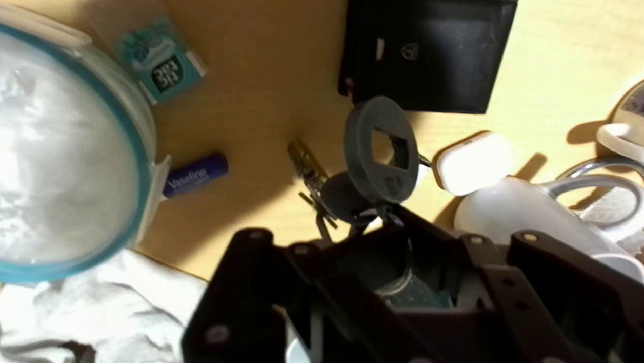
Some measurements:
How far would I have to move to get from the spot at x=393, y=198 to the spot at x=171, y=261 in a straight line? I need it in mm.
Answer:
252 mm
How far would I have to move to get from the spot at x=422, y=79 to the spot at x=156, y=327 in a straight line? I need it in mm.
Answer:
305 mm
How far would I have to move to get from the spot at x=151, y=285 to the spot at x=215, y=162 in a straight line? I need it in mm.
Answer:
134 mm
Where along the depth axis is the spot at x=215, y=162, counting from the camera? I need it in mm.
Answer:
294 mm
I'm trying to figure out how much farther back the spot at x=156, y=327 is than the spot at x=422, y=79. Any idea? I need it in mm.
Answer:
61 mm
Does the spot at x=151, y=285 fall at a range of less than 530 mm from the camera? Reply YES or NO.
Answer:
YES
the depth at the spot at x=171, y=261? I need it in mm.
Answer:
342 mm
